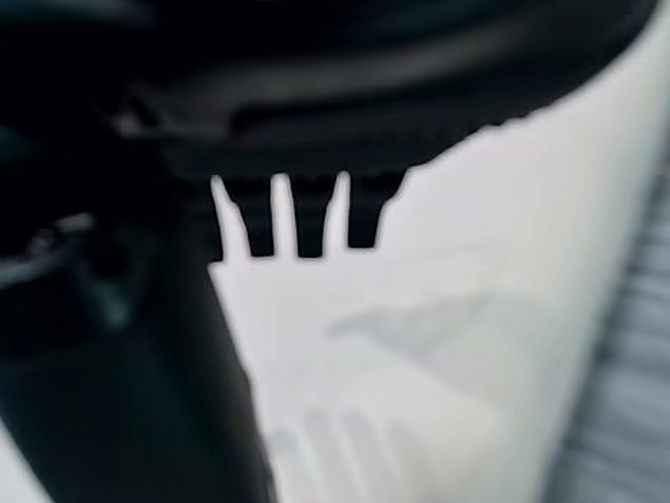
Assess if the point at [195, 156] is at a larger distance from the camera than the point at [246, 476]. Answer: No.
What's the distance to the point at [17, 399] from the camera position? Use centimeters. Number only. Answer: 6
camera to the point at [324, 199] longer than camera to the point at [142, 106]? Answer: Yes.
Distance from camera to the point at [362, 331]: does it exceed 18 centimetres? Answer: Yes.
What's the camera depth reading for the point at [241, 414]? Use centimeters. Number only. Answer: 9
what is distance between the point at [195, 156] and the point at [246, 476]
Use centimeters. Number only. Answer: 7
